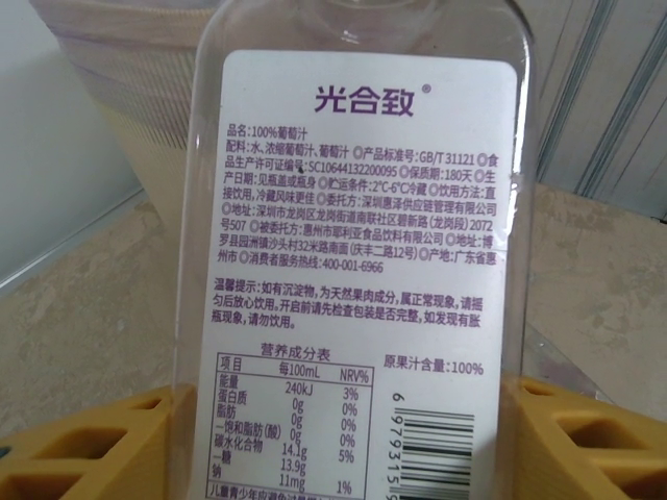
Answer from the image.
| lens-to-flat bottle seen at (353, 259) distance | 0.071 meters. |
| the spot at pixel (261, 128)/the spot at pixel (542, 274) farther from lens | The spot at pixel (542, 274). |
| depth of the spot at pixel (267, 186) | 0.072 meters. |
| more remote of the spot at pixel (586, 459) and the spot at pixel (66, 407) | The spot at pixel (66, 407). |
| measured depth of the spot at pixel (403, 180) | 0.070 meters. |
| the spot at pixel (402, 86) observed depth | 0.070 meters. |
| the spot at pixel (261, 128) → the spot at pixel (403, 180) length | 0.027 meters. |
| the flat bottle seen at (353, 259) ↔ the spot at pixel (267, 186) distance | 0.020 meters. |
